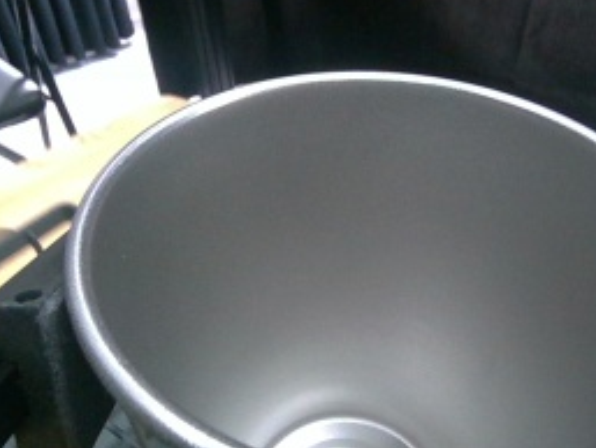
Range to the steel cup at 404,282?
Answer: Somewhere near 0.128 metres.
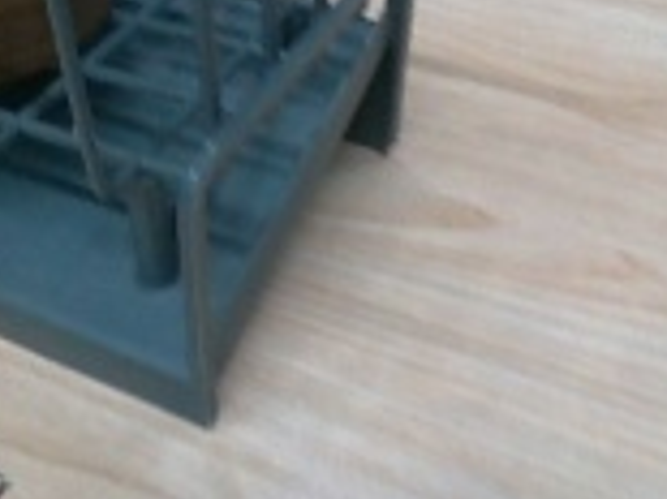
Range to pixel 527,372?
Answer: Somewhere near 0.189 metres.
